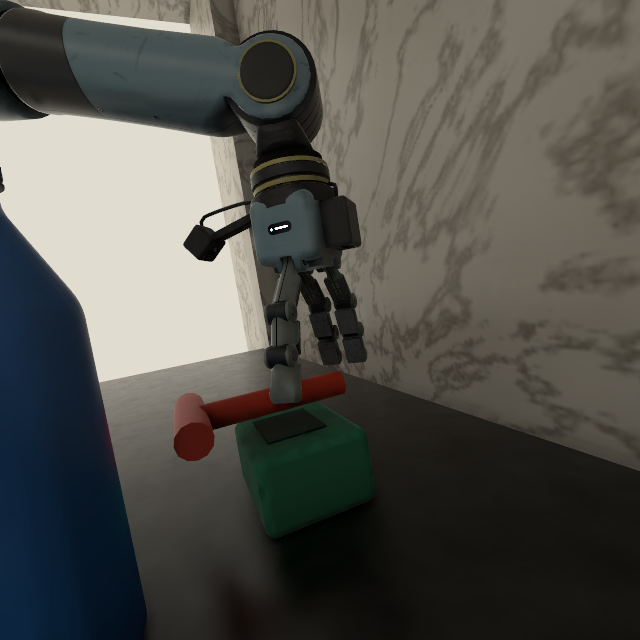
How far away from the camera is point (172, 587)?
0.23m

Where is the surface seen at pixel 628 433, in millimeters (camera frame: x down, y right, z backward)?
(103, 279, -331)

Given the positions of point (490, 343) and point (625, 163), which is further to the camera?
point (490, 343)

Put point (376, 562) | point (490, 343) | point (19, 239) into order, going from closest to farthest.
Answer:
1. point (19, 239)
2. point (376, 562)
3. point (490, 343)

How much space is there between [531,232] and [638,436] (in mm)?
212

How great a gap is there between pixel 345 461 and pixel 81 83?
35.1 cm

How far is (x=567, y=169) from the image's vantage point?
33.9 centimetres

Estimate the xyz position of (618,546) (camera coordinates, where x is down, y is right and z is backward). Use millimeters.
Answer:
(128, 168, -206)

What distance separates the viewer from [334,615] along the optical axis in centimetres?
19.2

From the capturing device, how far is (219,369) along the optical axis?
104.4cm

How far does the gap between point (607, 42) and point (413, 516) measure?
15.75 inches

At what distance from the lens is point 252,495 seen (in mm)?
300

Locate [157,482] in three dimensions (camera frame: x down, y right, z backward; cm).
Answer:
(17.0, -17.0, -38.3)

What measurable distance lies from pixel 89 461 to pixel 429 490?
0.24 meters

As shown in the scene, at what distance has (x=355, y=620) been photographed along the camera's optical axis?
187 millimetres

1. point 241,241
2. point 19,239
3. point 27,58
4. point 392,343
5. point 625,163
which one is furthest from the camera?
point 241,241

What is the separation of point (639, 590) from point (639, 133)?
31.2 centimetres

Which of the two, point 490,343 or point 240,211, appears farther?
point 240,211

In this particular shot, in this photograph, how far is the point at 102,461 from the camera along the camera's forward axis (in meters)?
0.18

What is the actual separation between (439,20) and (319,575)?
583mm

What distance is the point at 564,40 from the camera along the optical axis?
12.69 inches

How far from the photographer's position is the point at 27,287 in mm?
163

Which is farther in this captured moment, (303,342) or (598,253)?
(303,342)
